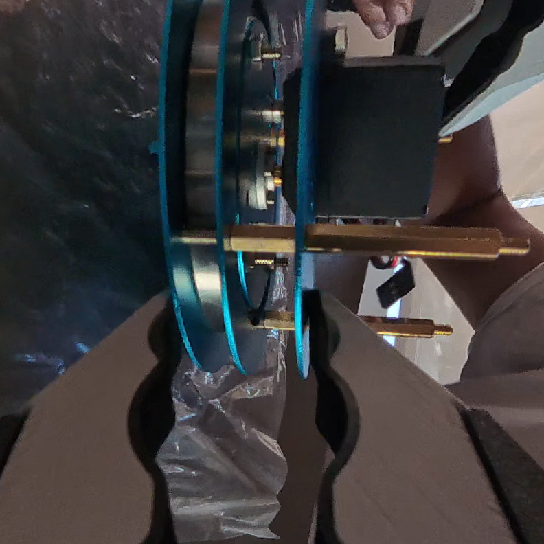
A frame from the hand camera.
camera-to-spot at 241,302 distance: 13 centimeters
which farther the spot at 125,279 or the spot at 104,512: the spot at 125,279
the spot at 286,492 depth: 24 centimeters
